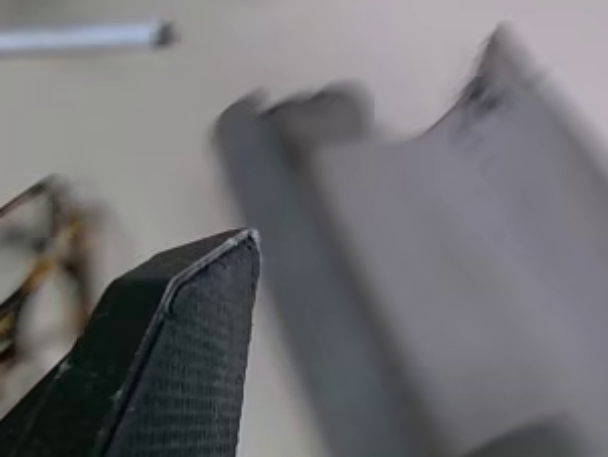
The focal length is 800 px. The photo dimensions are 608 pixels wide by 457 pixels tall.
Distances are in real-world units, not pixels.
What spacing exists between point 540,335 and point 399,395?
60 millimetres

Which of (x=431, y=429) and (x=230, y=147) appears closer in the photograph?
(x=431, y=429)

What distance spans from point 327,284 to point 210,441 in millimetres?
144

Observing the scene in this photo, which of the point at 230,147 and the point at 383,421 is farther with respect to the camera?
the point at 230,147

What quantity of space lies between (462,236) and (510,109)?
0.196 feet

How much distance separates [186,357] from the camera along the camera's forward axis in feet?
0.255

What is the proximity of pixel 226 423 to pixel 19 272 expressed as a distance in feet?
0.637

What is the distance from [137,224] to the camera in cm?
27.8

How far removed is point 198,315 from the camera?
0.082m

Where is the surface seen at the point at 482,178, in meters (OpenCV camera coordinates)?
(0.065, -0.018, 0.282)

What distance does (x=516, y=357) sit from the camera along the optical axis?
0.756ft

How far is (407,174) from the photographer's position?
286 mm

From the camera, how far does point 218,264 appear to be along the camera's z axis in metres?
0.091

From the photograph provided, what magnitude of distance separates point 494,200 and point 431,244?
0.031m

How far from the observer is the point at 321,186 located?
0.278 m

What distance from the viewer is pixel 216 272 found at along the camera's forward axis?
89 millimetres

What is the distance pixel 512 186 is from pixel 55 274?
0.155 metres

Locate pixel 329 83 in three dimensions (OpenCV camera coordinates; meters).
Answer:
(0.011, -0.060, 0.331)

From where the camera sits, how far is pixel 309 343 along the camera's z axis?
22.9cm

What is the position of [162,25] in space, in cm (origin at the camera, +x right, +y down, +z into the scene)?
(-6.3, -9.2, 36.8)
